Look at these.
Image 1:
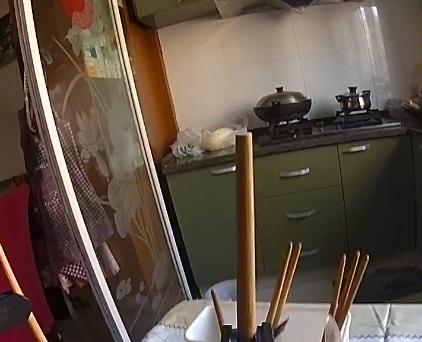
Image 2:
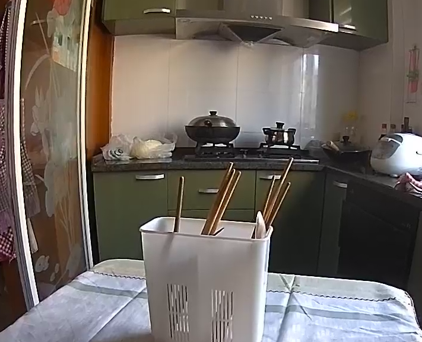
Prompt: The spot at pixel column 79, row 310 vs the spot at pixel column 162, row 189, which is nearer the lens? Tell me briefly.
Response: It looks like the spot at pixel column 79, row 310 is nearer.

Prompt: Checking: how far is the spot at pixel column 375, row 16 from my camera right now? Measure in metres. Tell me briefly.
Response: 2.04 metres, roughly.

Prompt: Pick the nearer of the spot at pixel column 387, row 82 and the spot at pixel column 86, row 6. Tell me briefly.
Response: The spot at pixel column 86, row 6 sits closer.

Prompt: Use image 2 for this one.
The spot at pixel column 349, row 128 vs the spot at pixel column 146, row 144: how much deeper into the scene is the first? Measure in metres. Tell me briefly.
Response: About 0.34 metres.

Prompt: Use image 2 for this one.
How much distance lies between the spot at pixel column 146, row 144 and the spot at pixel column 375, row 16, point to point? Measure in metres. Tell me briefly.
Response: Roughly 1.64 metres in a straight line.

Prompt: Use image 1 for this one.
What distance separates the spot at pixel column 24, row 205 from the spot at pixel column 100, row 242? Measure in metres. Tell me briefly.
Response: Best guess: 0.33 metres.

